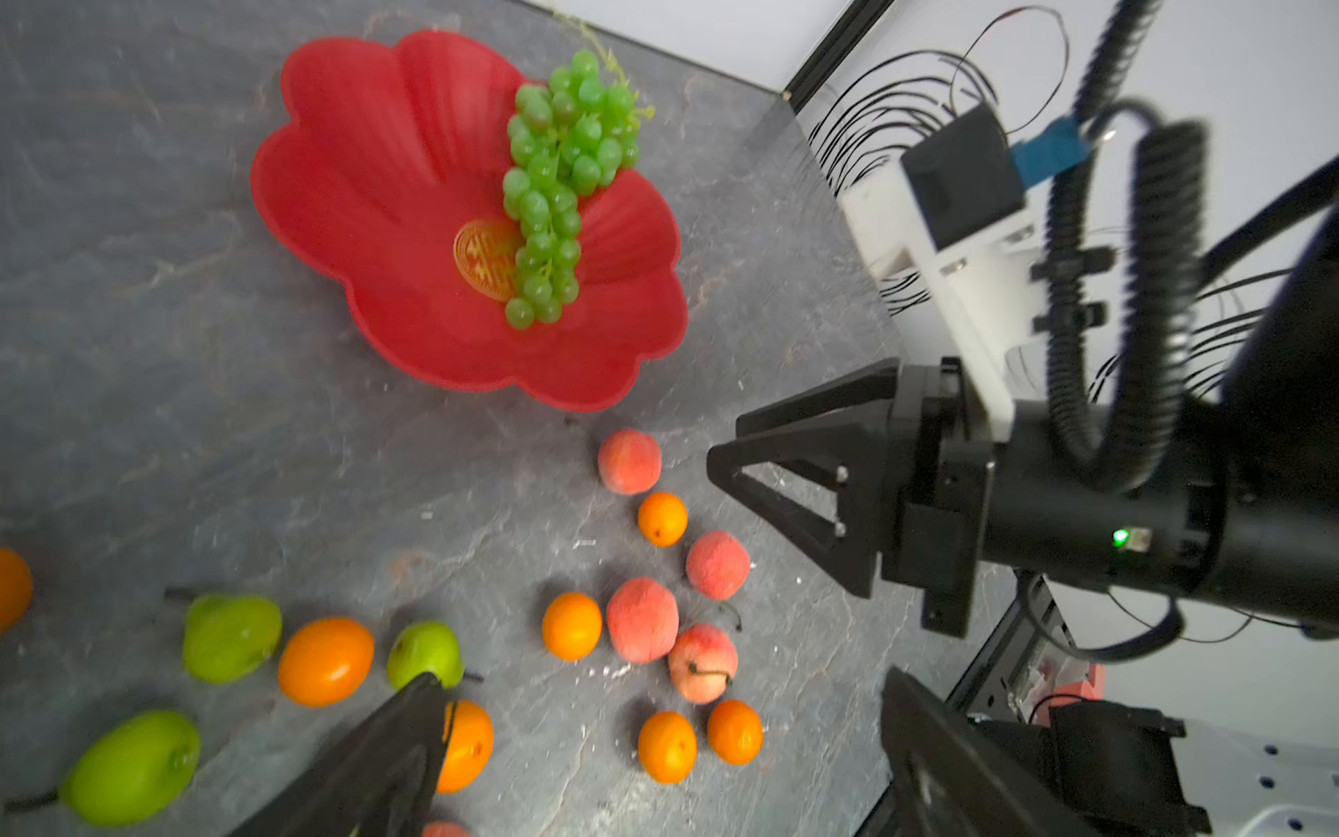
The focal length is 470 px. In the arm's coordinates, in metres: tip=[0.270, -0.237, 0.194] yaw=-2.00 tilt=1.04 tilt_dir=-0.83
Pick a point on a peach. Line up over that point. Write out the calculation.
Peach: pixel (704, 658)
Spot straight below the gripper: (460, 674)
Gap right in the image ≈ 0.127 m
Gap up in the image ≈ 0.005 m
Image right, in the arm's axes = (cos(yaw), sin(yaw)) = (cos(-2.00), sin(-2.00)) = (-0.416, -0.909)
Image up, in the arm's axes = (-sin(yaw), cos(yaw)) = (0.909, -0.416)
Move = gap right × image right + gap up × image up = 0.127 × (-0.416, -0.909) + 0.005 × (0.909, -0.416) = (-0.048, -0.118) m
Goal = tip + move = (0.270, -0.237) + (-0.048, -0.118) = (0.222, -0.355) m
Distance to move = √((-0.048)² + (-0.118)²) = 0.127 m
Lined up to begin with (within 0.02 m)? 0.127 ≥ 0.02, so no
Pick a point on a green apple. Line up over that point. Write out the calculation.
Green apple: pixel (425, 649)
Spot straight below the gripper: (460, 674)
Gap right in the image ≈ -0.022 m
Gap up in the image ≈ 0.010 m
Image right, in the arm's axes = (cos(yaw), sin(yaw)) = (cos(-2.00), sin(-2.00)) = (-0.416, -0.909)
Image up, in the arm's axes = (-sin(yaw), cos(yaw)) = (0.909, -0.416)
Move = gap right × image right + gap up × image up = -0.022 × (-0.416, -0.909) + 0.010 × (0.909, -0.416) = (0.018, 0.016) m
Goal = tip + move = (0.270, -0.237) + (0.018, 0.016) = (0.288, -0.221) m
Distance to move = √(0.018² + 0.016²) = 0.024 m
Lined up to begin with (within 0.02 m)? 0.024 ≥ 0.02, so no
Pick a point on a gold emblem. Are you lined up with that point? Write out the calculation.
Gold emblem: pixel (485, 239)
Spot straight below the gripper: (460, 674)
Gap right in the image ≈ -0.028 m, ignoring height (the point only appears right of the landing spot because of the viewpoint)
Gap up in the image ≈ 0.254 m
Image right, in the arm's axes = (cos(yaw), sin(yaw)) = (cos(-2.00), sin(-2.00)) = (-0.416, -0.909)
Image up, in the arm's axes = (-sin(yaw), cos(yaw)) = (0.909, -0.416)
Move = gap right × image right + gap up × image up = -0.028 × (-0.416, -0.909) + 0.254 × (0.909, -0.416) = (0.243, -0.080) m
Goal = tip + move = (0.270, -0.237) + (0.243, -0.080) = (0.513, -0.317) m
Distance to move = √(0.243² + (-0.080)²) = 0.256 m
Lined up (within 0.02 m)? 0.256 ≥ 0.02, so no
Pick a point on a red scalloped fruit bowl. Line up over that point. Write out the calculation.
Red scalloped fruit bowl: pixel (379, 178)
Spot straight below the gripper: (460, 674)
Gap right in the image ≈ -0.095 m
Gap up in the image ≈ 0.259 m
Image right, in the arm's axes = (cos(yaw), sin(yaw)) = (cos(-2.00), sin(-2.00)) = (-0.416, -0.909)
Image up, in the arm's axes = (-sin(yaw), cos(yaw)) = (0.909, -0.416)
Move = gap right × image right + gap up × image up = -0.095 × (-0.416, -0.909) + 0.259 × (0.909, -0.416) = (0.275, -0.021) m
Goal = tip + move = (0.270, -0.237) + (0.275, -0.021) = (0.545, -0.258) m
Distance to move = √(0.275² + (-0.021)²) = 0.276 m
Lined up to begin with (within 0.02 m)? 0.276 ≥ 0.02, so no
